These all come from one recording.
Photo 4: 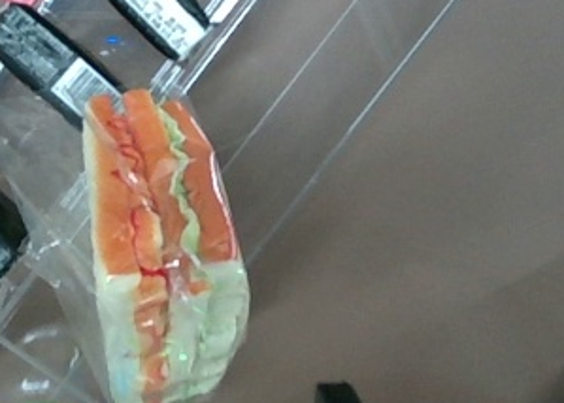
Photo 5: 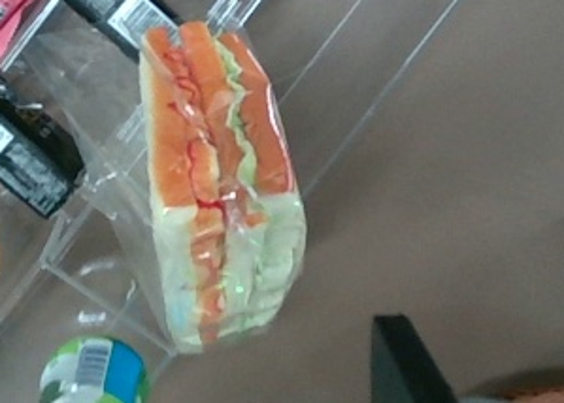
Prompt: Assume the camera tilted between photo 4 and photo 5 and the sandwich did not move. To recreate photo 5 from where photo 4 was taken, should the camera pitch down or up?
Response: down

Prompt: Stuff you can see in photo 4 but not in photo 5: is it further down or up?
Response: up

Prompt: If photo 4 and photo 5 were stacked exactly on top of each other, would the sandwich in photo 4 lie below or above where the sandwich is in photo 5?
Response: below

